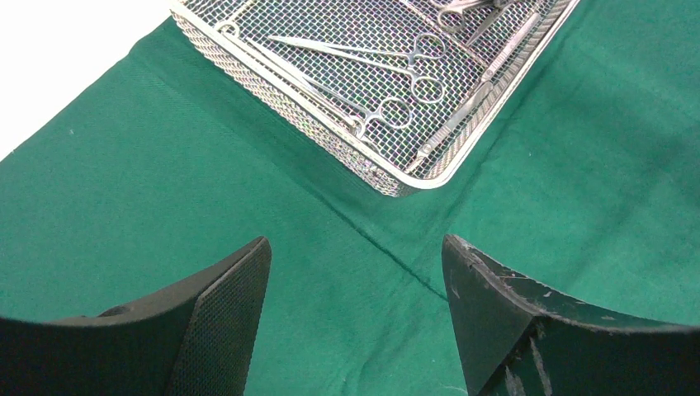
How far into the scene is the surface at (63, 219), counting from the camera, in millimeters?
About 262mm.
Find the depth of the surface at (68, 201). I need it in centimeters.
Its depth is about 26.5cm.
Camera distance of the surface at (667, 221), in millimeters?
The depth is 335mm.
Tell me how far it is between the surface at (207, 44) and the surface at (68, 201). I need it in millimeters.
About 158mm, straight-line.
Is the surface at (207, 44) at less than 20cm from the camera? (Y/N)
N
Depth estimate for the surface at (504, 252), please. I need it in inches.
It's 12.0in away.
